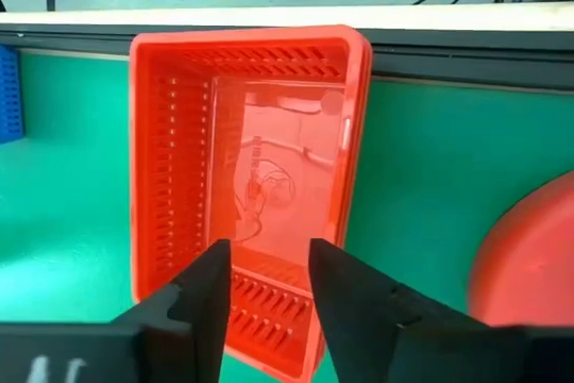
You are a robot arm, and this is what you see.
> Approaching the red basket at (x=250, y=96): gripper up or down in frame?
up
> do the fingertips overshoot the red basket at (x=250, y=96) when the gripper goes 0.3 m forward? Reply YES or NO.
YES
